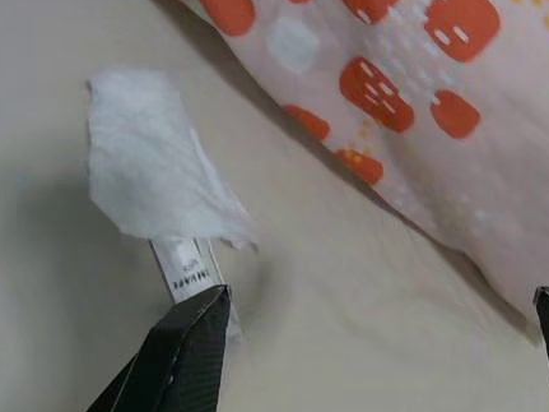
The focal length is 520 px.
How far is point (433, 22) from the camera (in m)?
0.244
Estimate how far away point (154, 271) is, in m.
0.264
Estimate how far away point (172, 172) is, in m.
0.262
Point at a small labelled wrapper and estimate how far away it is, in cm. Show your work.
Position in the image: (189, 269)
Endpoints: (162, 273), (213, 252)
Size in the image = √((213 - 162)² + (273 - 252)²) = 55 px
Actual size ≈ 2.7 cm
Distance = focal length · actual size / size in the image = 520 · 2.7 / 55 = 25.5 cm
